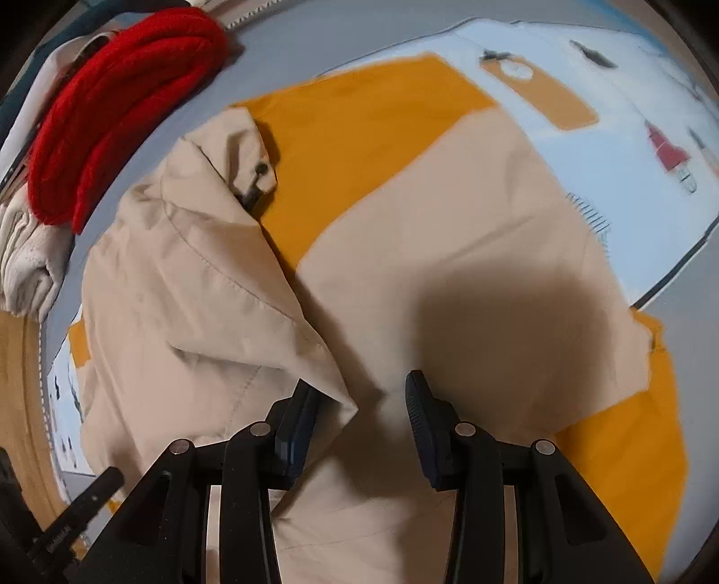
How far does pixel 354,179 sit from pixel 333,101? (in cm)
Straight-line distance, pixel 333,101 to pixel 354,179: 9.4 cm.
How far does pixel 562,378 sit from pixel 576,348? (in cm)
Straight-line distance, pixel 576,348 to pixel 562,378: 1.6 cm.
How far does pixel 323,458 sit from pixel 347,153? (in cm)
Straight-line distance, pixel 347,153 to pixel 323,458: 18.0 cm.
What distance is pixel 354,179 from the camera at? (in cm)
Pixel 354,179 is at a depth of 15.5 cm.
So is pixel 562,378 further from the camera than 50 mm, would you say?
yep
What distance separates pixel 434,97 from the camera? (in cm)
Pixel 434,97 is at a depth of 15.7 cm.
